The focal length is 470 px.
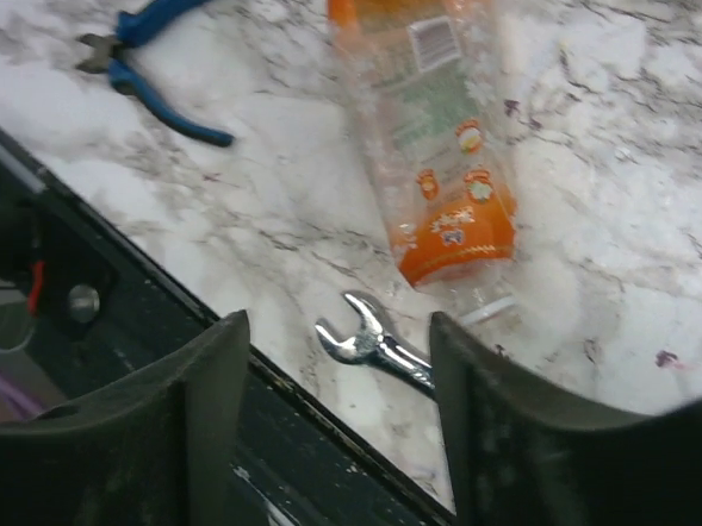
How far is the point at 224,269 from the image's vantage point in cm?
32.1

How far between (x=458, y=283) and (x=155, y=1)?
0.915ft

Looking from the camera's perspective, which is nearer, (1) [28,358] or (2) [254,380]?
(2) [254,380]

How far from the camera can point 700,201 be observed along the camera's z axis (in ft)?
0.726

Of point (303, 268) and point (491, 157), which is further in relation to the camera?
point (303, 268)

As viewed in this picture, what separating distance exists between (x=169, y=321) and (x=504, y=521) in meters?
0.305

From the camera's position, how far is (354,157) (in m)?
0.286

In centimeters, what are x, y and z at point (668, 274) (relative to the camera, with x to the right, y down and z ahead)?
(15.7, 0.6, 22.6)

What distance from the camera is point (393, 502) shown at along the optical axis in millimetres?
278

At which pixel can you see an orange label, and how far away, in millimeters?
(434, 129), 229 millimeters

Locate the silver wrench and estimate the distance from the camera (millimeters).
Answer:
[374, 343], 275 millimeters

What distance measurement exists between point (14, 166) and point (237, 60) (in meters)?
0.229

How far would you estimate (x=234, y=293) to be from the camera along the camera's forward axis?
318mm

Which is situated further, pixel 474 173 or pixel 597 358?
pixel 597 358

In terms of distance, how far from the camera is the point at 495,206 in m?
0.214

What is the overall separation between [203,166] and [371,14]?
154mm

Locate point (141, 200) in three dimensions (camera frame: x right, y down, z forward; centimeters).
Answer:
(-15.5, -4.6, 34.7)

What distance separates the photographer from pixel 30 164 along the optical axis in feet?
1.279

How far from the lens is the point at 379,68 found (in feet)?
0.793
